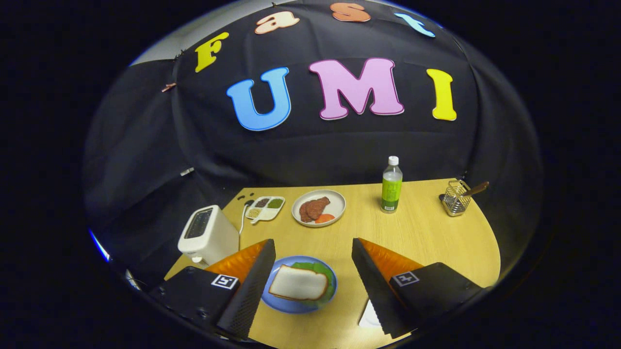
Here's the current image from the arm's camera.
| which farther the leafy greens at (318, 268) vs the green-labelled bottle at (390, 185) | The green-labelled bottle. |
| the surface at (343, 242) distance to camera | 17 in. |
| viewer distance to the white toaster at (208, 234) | 12 in. |
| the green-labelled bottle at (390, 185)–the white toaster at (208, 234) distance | 21 in. |
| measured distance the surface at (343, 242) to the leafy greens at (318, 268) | 5 in. |
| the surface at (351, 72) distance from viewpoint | 19 in. |
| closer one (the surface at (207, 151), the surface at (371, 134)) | The surface at (371, 134). |
